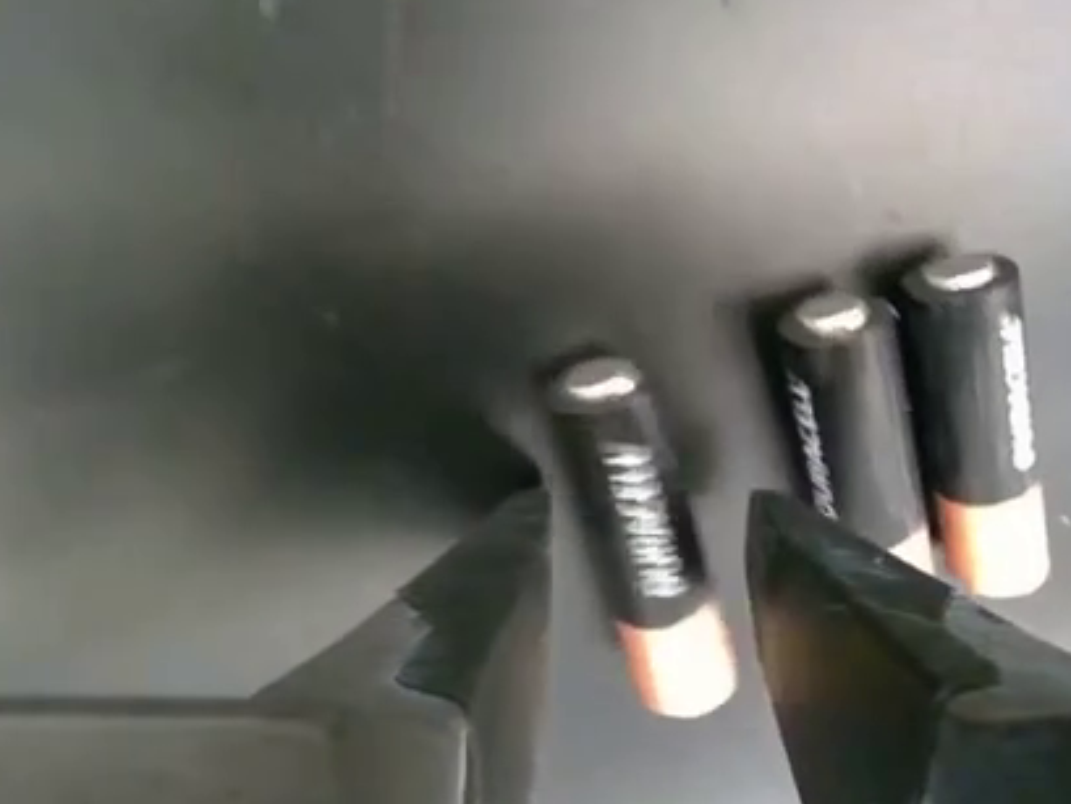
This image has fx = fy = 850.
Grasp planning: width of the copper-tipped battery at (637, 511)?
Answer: 1.3 cm
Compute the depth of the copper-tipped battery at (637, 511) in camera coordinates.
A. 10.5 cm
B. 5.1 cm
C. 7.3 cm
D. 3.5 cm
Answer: A. 10.5 cm
